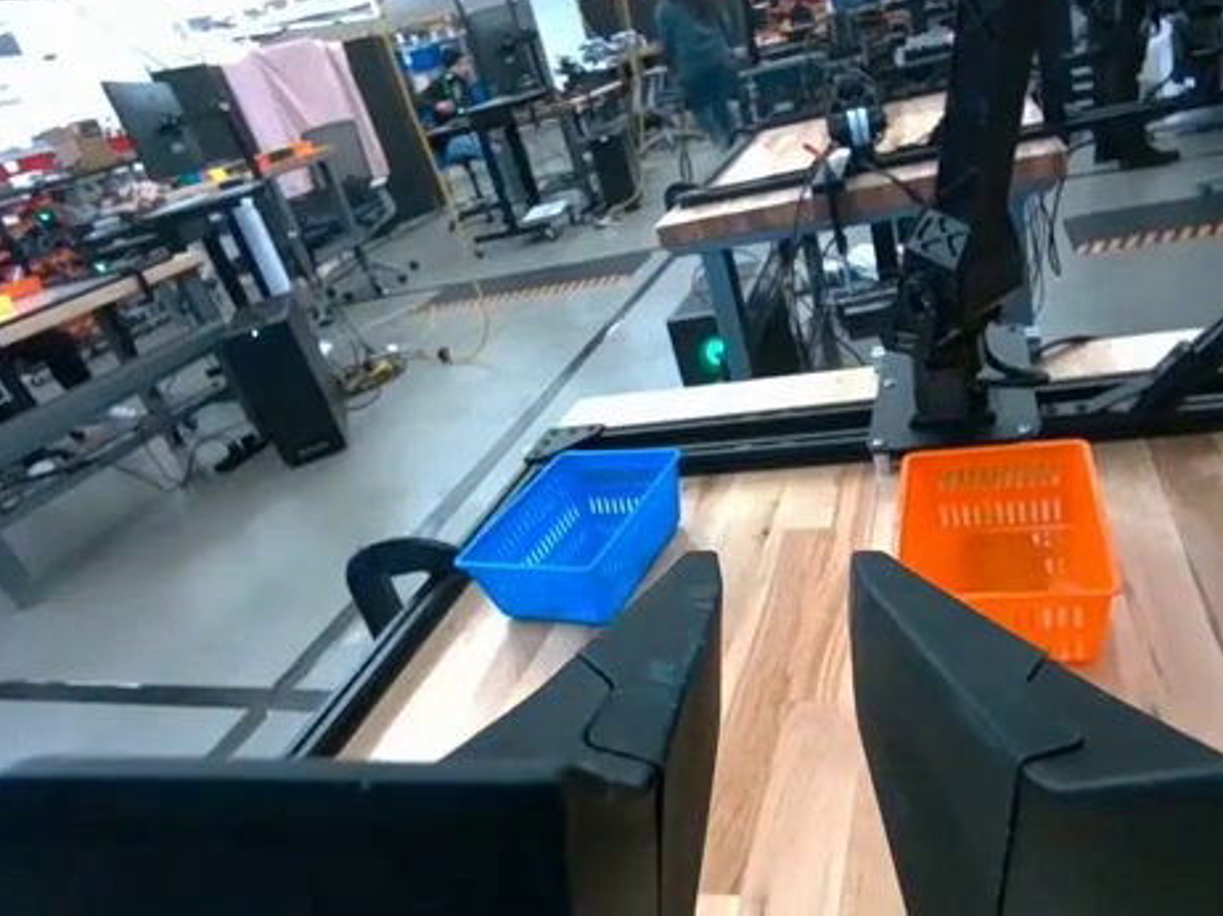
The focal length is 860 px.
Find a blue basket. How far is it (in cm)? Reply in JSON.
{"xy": [541, 570], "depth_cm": 55.1}
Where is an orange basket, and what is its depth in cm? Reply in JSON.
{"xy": [1001, 504], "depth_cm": 55.4}
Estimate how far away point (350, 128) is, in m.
4.941
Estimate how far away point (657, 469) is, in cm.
66.0
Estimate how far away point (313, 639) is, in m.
2.250
